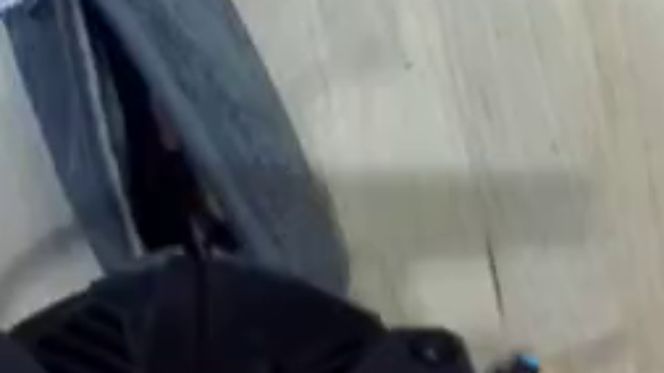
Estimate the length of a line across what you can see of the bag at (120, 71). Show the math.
Real size ≈ 8.0 cm
Edge pixels: (38, 112), (236, 16)
Size in pixels = √((236 − 38)² + (112 − 16)²) = 220 px
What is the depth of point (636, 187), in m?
0.387
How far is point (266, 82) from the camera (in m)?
0.356
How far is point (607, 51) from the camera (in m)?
0.384
